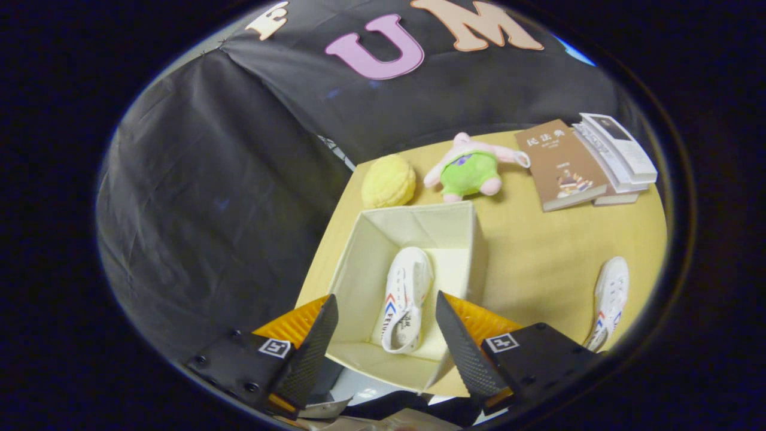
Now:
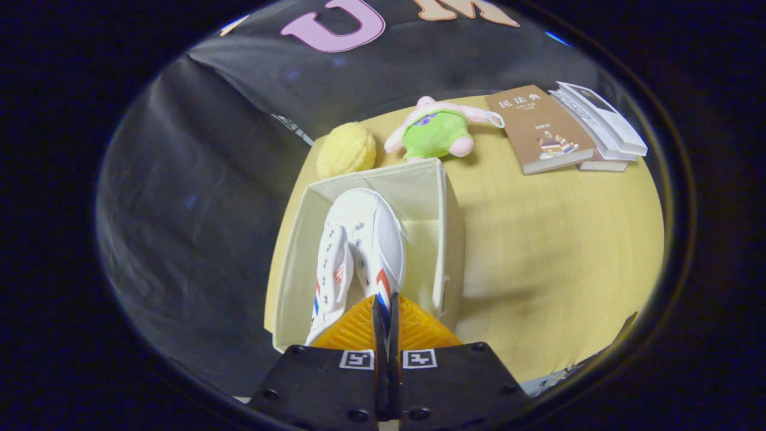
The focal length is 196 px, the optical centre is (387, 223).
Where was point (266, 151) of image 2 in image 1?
[311, 171]
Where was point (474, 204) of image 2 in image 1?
[498, 238]
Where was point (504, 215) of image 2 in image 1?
[523, 248]
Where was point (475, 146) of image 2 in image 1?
[503, 186]
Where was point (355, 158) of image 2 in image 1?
[398, 190]
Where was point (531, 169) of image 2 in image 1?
[550, 206]
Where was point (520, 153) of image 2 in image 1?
[541, 192]
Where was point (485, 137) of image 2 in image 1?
[512, 175]
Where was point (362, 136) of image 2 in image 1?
[405, 170]
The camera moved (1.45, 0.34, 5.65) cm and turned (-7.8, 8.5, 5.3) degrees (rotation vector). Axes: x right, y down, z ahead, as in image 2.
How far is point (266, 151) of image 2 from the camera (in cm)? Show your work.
Same point in image 1: (311, 171)
Lens distortion: too large to triangulate
Depth ≈ 62.9 cm
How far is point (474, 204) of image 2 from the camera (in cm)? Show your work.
Same point in image 1: (498, 238)
Lens distortion: too large to triangulate
Depth ≈ 32.3 cm
